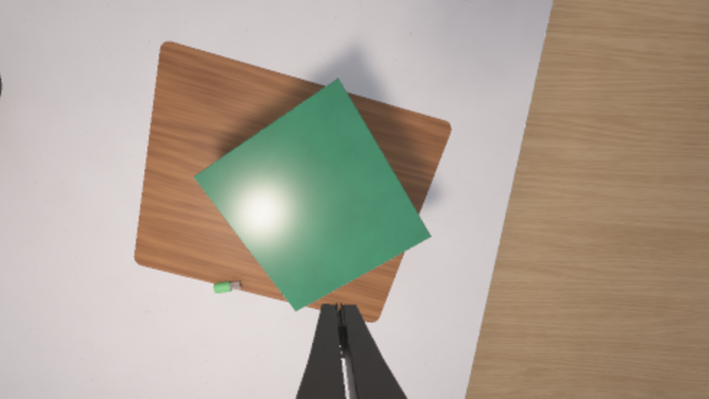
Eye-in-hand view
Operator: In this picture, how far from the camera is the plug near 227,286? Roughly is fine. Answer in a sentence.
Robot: It's roughly 0.44 m from the lens.
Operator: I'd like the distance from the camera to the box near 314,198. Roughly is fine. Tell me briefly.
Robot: Close to 0.35 m.
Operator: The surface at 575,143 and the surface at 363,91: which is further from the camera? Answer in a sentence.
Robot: The surface at 575,143 is further.
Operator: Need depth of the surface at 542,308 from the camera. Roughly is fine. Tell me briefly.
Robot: About 1.49 m.
